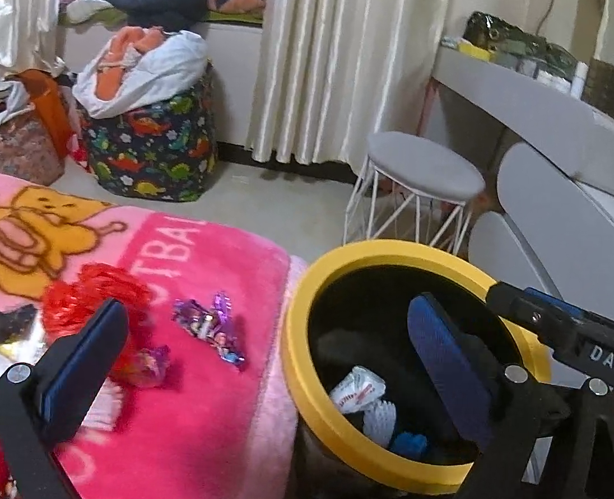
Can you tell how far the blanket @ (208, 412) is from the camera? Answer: 9 in
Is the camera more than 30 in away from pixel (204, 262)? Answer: no
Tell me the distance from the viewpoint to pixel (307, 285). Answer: 12 in
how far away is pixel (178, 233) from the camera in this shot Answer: 14 in
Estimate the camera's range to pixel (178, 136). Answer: 42 in
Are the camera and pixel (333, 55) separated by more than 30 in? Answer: yes
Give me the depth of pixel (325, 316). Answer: 13 in
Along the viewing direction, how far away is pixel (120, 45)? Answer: 35 in
